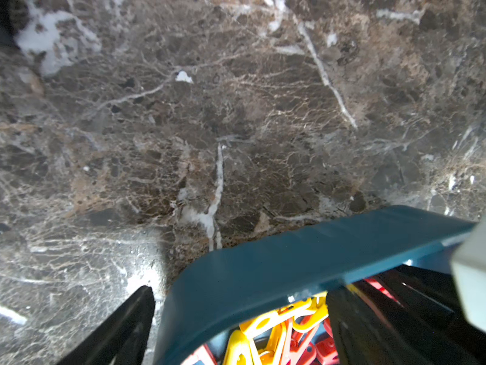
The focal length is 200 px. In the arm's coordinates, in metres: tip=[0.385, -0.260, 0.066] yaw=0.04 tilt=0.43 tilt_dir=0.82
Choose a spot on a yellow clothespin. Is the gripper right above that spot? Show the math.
Yellow clothespin: at (254, 327)
Where the gripper would land: (218, 249)
Error right in the picture ≈ 0.023 m
Error up in the picture ≈ -0.057 m
Picture right, in the arm's axes = (cos(yaw), sin(yaw)) = (cos(0.04), sin(0.04)) = (0.999, 0.040)
Picture up, in the arm's axes = (-sin(yaw), cos(yaw)) = (-0.040, 0.999)
Move = error right · picture right + error up · picture up = 0.023 · (0.999, 0.040) + (-0.057) · (-0.040, 0.999) = (0.025, -0.056) m
New position = tip + move = (0.385, -0.260) + (0.025, -0.056) = (0.410, -0.316) m
Distance to move = √(0.025² + (-0.056)²) = 0.061 m
Lined up (within 0.02 m)? 0.061 ≥ 0.02, so no
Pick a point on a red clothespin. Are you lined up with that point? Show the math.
Red clothespin: at (326, 354)
Where the gripper would land: (218, 249)
Error right in the picture ≈ 0.091 m
Error up in the picture ≈ -0.102 m
Picture right, in the arm's axes = (cos(yaw), sin(yaw)) = (cos(0.04), sin(0.04)) = (0.999, 0.040)
Picture up, in the arm's axes = (-sin(yaw), cos(yaw)) = (-0.040, 0.999)
Move = error right · picture right + error up · picture up = 0.091 · (0.999, 0.040) + (-0.102) · (-0.040, 0.999) = (0.095, -0.098) m
New position = tip + move = (0.385, -0.260) + (0.095, -0.098) = (0.480, -0.358) m
Distance to move = √(0.095² + (-0.098)²) = 0.136 m
Lined up (within 0.02 m)? 0.136 ≥ 0.02, so no
